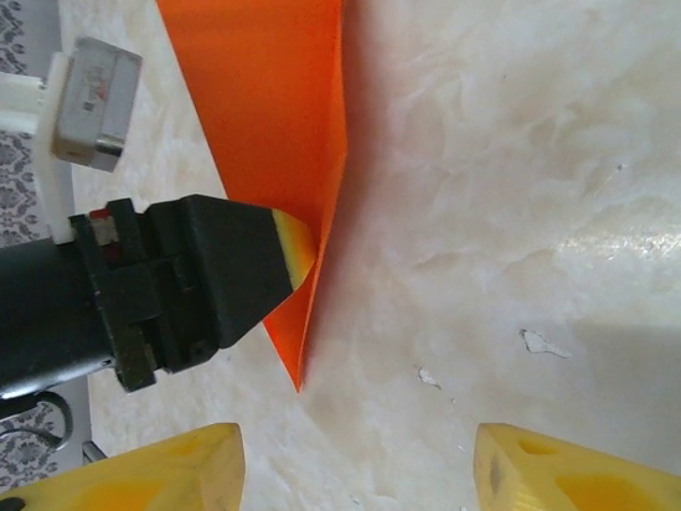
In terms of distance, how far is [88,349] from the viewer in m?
0.174

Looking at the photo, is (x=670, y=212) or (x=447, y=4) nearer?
(x=670, y=212)

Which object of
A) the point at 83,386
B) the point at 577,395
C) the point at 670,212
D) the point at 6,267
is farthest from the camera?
the point at 83,386

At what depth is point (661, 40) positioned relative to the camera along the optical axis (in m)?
0.124

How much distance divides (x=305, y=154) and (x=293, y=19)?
0.059 m

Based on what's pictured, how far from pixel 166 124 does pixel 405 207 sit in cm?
26.5

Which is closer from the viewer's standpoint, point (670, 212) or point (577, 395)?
point (670, 212)

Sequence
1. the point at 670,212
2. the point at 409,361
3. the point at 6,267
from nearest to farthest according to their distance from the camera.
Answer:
1. the point at 670,212
2. the point at 6,267
3. the point at 409,361

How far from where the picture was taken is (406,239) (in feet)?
0.651

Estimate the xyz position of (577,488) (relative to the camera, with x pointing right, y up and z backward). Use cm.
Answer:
(3.5, -3.4, -7.0)

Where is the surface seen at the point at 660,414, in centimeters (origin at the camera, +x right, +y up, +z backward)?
(8.7, -4.4, -12.8)

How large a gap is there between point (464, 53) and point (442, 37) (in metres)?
0.013

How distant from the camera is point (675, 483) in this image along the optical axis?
0.065 m

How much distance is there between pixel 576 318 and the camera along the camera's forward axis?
145 mm

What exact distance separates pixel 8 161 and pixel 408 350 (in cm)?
69.6

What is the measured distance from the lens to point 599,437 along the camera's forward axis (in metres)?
0.141

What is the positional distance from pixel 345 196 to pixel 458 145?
66 mm

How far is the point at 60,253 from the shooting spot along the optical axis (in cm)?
17.3

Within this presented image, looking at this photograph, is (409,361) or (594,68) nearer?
(594,68)

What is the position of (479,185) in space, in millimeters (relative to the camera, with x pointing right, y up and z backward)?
(49, 25, -170)

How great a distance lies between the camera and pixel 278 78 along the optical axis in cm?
21.9

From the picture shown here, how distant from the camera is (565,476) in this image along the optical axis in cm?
6.9

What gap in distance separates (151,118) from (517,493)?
1.377 ft
